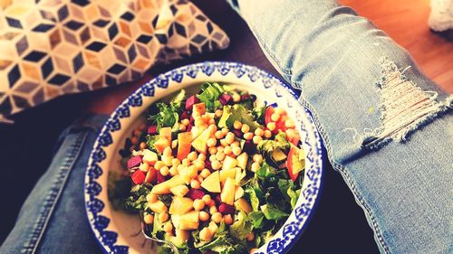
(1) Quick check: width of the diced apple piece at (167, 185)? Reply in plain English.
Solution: That'd be about 0.012 m.
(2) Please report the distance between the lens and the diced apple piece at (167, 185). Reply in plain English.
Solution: Close to 0.530 m.
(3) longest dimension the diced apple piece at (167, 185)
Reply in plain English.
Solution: Around 0.030 m long.
